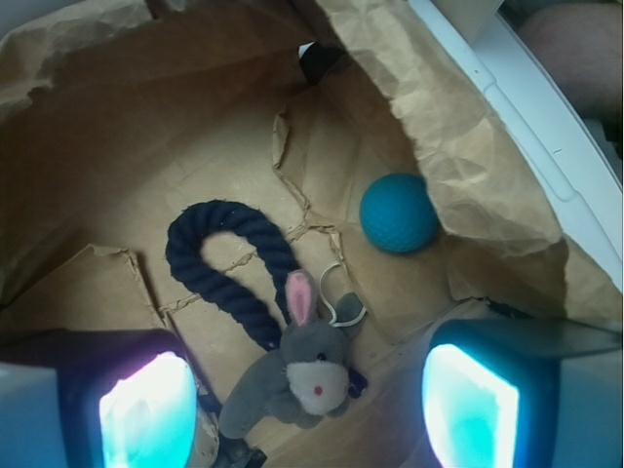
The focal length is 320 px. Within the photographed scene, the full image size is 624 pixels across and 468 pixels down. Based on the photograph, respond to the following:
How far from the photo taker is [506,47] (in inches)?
7.16

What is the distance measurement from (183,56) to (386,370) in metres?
0.18

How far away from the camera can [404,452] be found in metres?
0.17

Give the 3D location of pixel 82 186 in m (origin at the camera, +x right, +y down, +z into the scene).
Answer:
(-0.117, -0.028, 0.169)

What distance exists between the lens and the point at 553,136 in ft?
0.59

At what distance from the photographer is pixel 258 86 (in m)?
0.17

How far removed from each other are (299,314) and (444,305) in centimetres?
8.6

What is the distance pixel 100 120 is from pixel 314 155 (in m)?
0.11

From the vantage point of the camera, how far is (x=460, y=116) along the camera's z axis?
2.70 inches

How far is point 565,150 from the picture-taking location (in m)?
0.18

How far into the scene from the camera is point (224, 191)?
0.595 ft

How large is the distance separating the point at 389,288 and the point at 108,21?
0.17 m

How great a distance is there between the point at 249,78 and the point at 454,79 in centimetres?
12.8

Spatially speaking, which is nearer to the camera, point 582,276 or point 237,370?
point 582,276

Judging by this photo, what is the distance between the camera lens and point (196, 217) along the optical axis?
174mm

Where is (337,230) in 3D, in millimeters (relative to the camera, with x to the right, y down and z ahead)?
(23, -5, 179)

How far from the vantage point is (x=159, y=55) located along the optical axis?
0.12 metres

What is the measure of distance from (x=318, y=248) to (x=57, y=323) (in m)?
0.16

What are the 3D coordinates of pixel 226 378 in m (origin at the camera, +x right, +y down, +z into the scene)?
(-0.039, 0.078, 0.177)

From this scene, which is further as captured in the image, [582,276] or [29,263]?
[29,263]

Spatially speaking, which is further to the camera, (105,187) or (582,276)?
(105,187)
